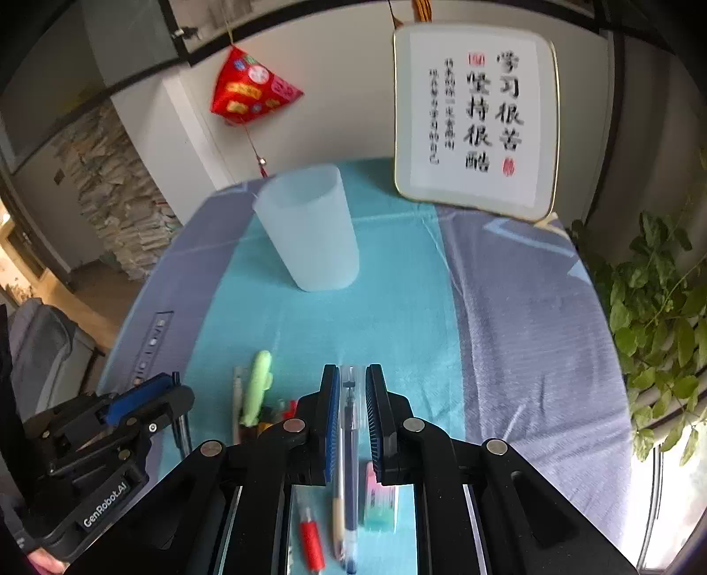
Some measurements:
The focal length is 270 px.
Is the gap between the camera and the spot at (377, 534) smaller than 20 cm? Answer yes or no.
Yes
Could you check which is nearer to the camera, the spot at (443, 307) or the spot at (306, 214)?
spot at (306, 214)
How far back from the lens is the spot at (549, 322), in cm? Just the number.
18.0
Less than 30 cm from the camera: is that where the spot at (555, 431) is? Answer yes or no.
Yes
